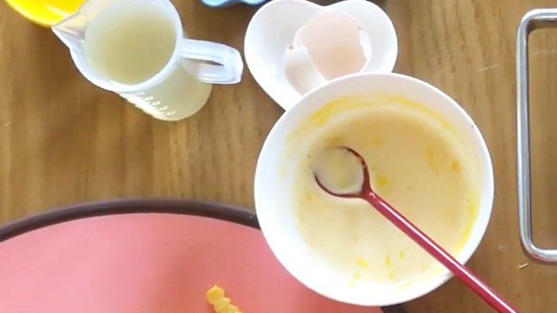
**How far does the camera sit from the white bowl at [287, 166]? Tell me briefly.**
About 719mm.

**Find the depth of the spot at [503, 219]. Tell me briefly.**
Around 737mm.

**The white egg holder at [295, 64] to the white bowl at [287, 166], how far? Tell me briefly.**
55mm or so.

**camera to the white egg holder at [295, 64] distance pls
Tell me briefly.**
728mm or so.

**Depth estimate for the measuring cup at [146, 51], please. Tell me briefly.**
Somewhere near 736mm.

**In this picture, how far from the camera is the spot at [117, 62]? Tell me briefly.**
Around 737mm.

